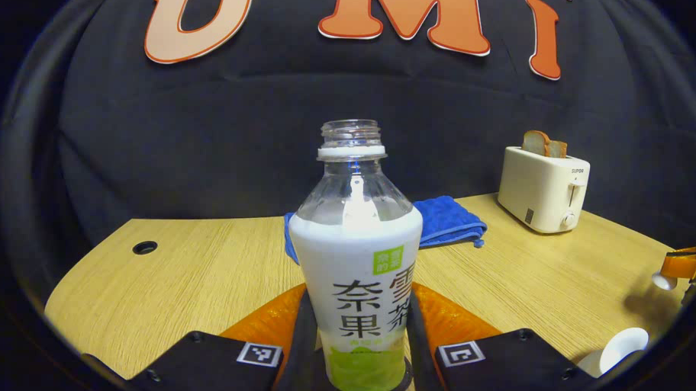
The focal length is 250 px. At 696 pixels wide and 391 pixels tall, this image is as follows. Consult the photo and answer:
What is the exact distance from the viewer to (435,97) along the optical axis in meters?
0.416

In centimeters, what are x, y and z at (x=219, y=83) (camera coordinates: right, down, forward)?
(-23.5, -22.2, 35.0)

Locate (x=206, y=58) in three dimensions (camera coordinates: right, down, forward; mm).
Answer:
(-266, -277, 323)

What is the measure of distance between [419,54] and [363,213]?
0.435 meters

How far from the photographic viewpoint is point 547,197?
1.107 ft

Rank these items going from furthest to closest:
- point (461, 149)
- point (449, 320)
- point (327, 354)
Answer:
point (461, 149) → point (327, 354) → point (449, 320)

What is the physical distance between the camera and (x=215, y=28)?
0.301m

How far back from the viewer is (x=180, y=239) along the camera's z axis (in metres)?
0.375

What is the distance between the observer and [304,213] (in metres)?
0.096

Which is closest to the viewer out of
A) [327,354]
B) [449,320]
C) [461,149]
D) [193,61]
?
[449,320]

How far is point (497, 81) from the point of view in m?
0.398

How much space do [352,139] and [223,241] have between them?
391mm

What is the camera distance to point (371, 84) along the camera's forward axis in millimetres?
389

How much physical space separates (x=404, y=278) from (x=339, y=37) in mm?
428

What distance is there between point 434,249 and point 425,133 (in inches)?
9.91

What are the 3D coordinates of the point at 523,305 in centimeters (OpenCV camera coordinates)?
(20.7, 15.7, 20.8)

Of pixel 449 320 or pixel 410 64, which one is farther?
pixel 410 64

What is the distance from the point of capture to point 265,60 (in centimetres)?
34.6

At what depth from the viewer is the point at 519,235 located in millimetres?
377

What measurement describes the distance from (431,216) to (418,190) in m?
0.098

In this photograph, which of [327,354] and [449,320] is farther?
[327,354]

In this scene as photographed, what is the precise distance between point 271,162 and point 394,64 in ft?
1.004

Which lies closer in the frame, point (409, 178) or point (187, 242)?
point (187, 242)
